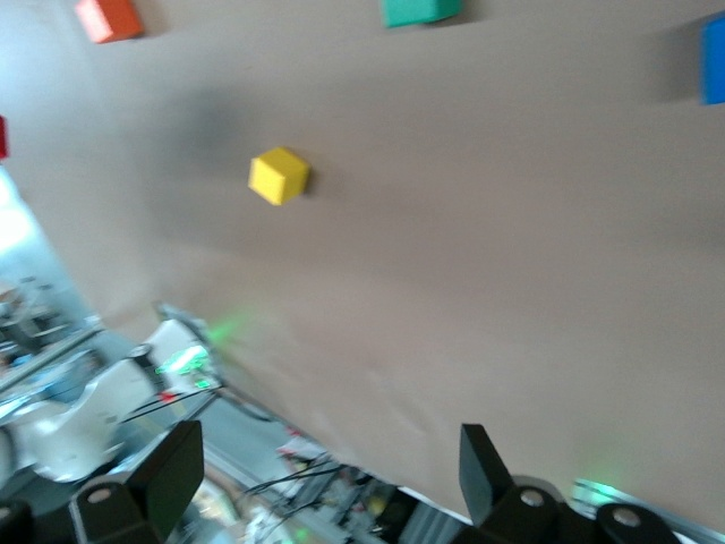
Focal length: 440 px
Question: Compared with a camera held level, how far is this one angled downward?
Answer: about 42 degrees

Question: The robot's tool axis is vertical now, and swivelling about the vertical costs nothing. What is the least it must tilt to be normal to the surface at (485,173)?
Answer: about 0 degrees

